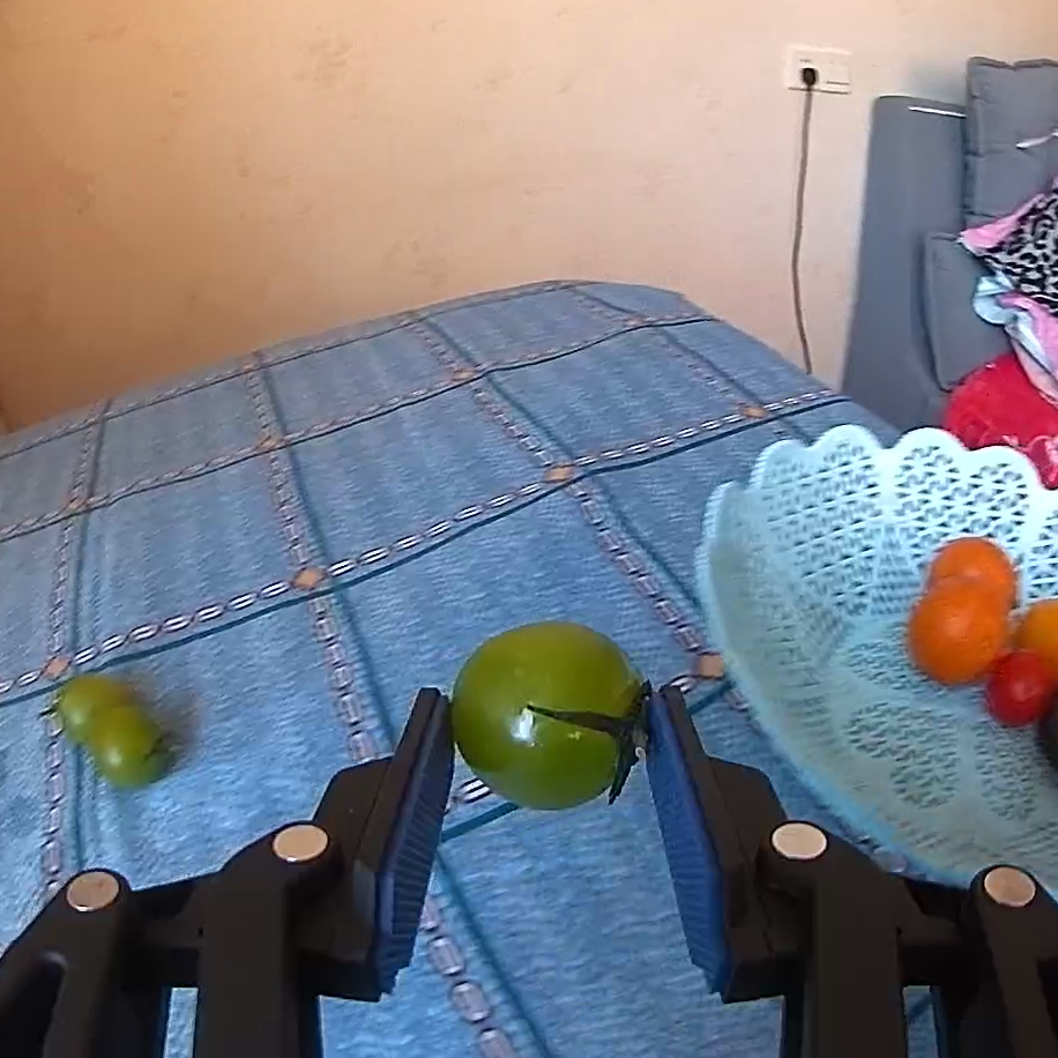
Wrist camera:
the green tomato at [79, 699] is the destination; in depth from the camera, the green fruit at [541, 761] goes farther
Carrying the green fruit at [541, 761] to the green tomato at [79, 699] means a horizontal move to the left in the frame.
